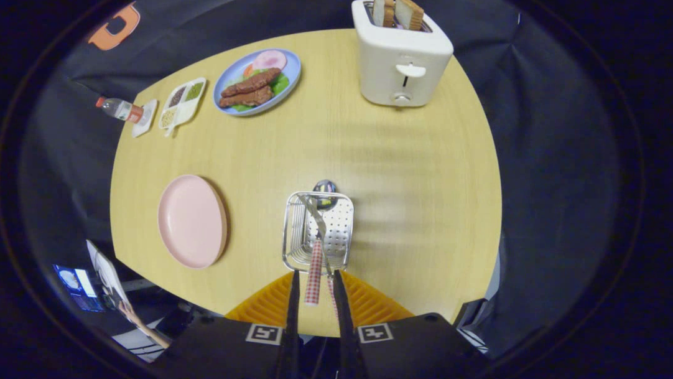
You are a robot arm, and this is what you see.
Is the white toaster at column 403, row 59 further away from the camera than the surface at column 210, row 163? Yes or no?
no
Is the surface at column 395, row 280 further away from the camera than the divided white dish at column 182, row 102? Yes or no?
no
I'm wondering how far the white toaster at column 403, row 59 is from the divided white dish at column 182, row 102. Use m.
approximately 0.513 m
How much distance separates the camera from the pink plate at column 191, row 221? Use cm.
approximately 33.0 cm
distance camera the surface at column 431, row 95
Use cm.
approximately 27.4 cm
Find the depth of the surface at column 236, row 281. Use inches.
approximately 12.5 in
